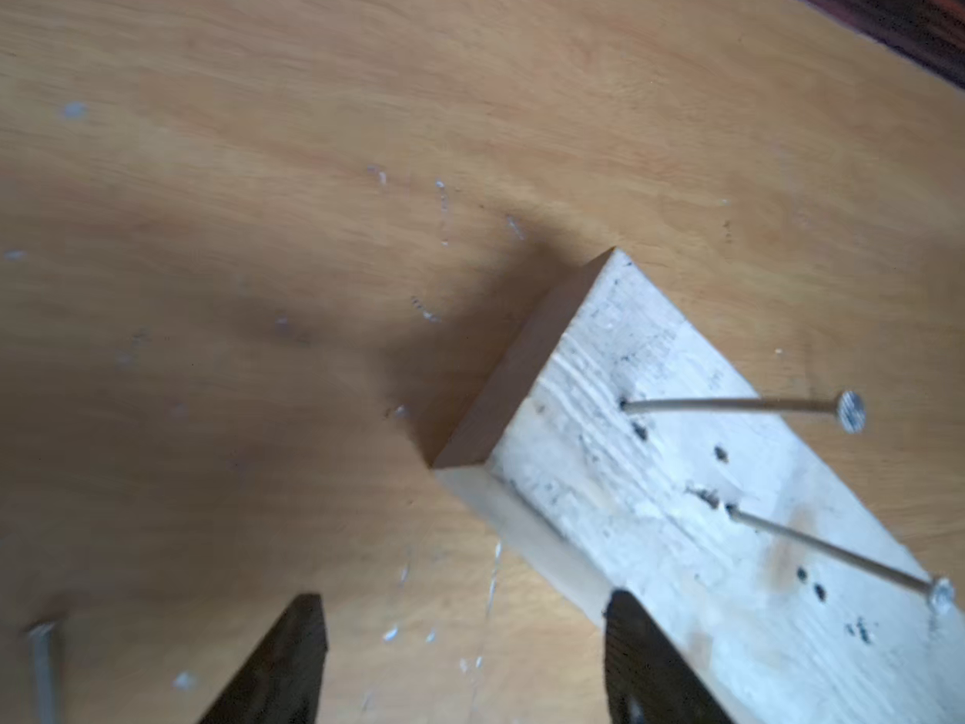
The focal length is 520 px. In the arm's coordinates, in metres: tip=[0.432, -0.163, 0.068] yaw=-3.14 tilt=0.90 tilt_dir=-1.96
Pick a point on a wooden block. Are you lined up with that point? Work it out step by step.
Wooden block: pixel (853, 678)
Spot straight below the gripper: (366, 583)
Offset right in the picture ≈ 0.138 m
Offset up in the picture ≈ -0.026 m
Picture right, in the arm's axes = (cos(yaw), sin(yaw)) = (cos(-3.14), sin(-3.14)) = (-1.000, -0.002)
Picture up, in the arm's axes = (-sin(yaw), cos(yaw)) = (0.002, -1.000)
Move = offset right · picture right + offset up · picture up = 0.138 · (-1.000, -0.002) + (-0.026) · (0.002, -1.000) = (-0.138, 0.026) m
New position = tip + move = (0.432, -0.163) + (-0.138, 0.026) = (0.294, -0.137) m
Distance to move = √((-0.138)² + 0.026²) = 0.140 m
Lined up (within 0.02 m)? 0.140 ≥ 0.02, so no
